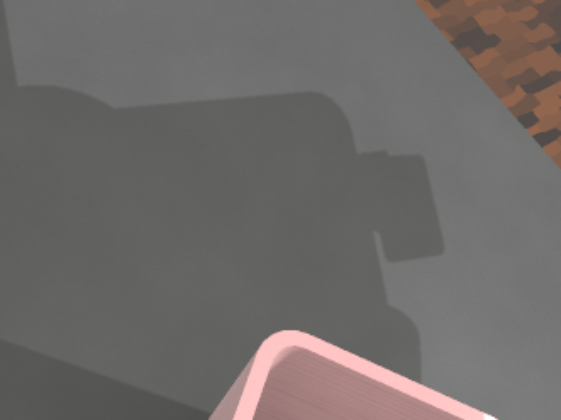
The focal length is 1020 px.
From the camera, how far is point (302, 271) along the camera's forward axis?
0.961 ft

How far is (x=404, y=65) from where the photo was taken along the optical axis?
354 millimetres

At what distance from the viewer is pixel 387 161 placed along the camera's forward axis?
327mm

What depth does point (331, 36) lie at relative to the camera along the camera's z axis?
0.350m

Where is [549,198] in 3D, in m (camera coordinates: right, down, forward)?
(0.090, -0.004, 0.341)

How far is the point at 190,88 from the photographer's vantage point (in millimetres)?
317

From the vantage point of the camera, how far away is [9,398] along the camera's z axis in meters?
0.245

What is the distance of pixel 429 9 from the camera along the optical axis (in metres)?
1.476

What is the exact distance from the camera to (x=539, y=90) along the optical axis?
145.7cm

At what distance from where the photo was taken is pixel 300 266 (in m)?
0.294
